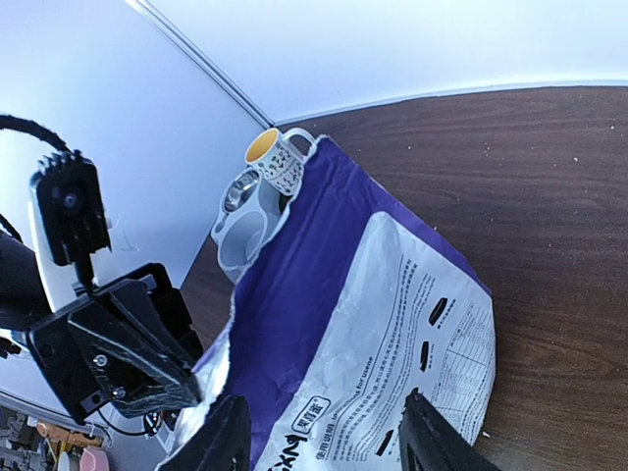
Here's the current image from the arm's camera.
Operator: How much farther away does pixel (205,202) sit than pixel (486,452)?
Robot: 24.3 inches
Operator: I'm trying to figure out how much farther back pixel (578,313) is than pixel (201,446). Any idea?
Robot: 8.1 inches
Operator: the camera and pixel (443,36) more than 40 inches apart?
Robot: no
Operator: For the log: distance between pixel (443,36) and pixel (201,446)?
Robot: 24.5 inches
Operator: Is it pixel (449,340) or pixel (243,320) that's closer to the camera?
Robot: pixel (243,320)
Operator: For the log: distance between pixel (486,452) and pixel (243,320)?
Robot: 12.2 inches
